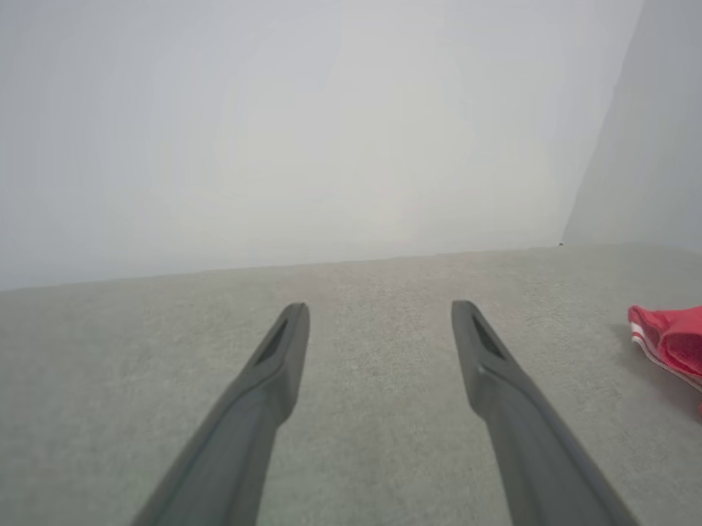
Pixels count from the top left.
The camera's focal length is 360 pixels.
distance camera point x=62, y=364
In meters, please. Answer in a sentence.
The distance from the camera to point x=62, y=364 is 0.242 m.
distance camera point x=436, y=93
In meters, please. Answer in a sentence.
The distance from the camera to point x=436, y=93 is 0.490 m.
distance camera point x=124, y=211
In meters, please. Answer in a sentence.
The distance from the camera to point x=124, y=211 is 0.459 m.
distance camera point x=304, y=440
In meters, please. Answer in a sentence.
The distance from the camera to point x=304, y=440 is 0.189 m.
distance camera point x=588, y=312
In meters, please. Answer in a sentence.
The distance from the camera to point x=588, y=312 is 0.295 m.
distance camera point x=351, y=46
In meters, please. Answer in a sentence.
The distance from the camera to point x=351, y=46 is 0.429 m.
